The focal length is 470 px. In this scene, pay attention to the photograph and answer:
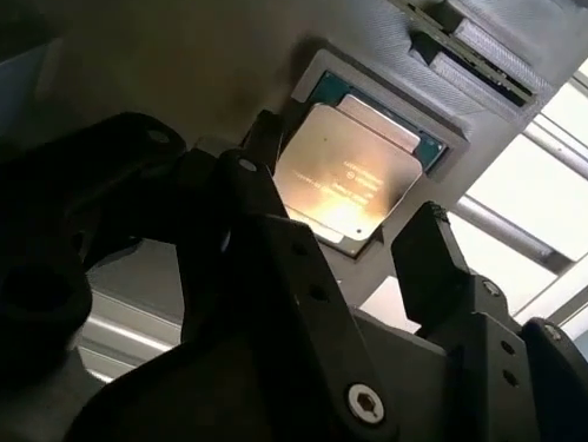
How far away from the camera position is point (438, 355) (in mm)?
90

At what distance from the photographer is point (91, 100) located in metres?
0.156

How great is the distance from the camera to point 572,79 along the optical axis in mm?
150

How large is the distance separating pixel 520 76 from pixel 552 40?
0.032m

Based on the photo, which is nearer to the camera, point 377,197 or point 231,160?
point 231,160

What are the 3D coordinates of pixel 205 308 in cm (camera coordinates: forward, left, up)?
(9.3, 1.7, -1.7)

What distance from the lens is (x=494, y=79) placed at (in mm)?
121

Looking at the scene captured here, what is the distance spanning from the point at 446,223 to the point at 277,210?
0.207 ft

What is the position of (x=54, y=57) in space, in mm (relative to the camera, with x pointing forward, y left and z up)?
(148, 75, 51)

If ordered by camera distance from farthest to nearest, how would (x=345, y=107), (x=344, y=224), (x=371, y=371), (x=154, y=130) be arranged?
(x=344, y=224) → (x=345, y=107) → (x=154, y=130) → (x=371, y=371)

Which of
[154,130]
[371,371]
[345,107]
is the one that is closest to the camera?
[371,371]

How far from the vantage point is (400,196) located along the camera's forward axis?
0.153 metres

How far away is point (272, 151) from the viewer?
0.412 feet

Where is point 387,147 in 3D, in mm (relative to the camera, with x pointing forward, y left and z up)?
(144, -29, 23)

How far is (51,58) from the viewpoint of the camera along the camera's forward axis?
14.8cm

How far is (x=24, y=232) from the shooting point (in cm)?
7.0

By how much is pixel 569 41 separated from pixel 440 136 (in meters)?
0.049

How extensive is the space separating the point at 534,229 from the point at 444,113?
7.1 cm

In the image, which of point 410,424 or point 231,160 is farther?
point 231,160

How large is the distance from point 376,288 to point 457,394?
0.113 meters

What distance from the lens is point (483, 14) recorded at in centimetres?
13.3

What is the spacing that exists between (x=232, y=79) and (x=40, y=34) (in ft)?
0.192
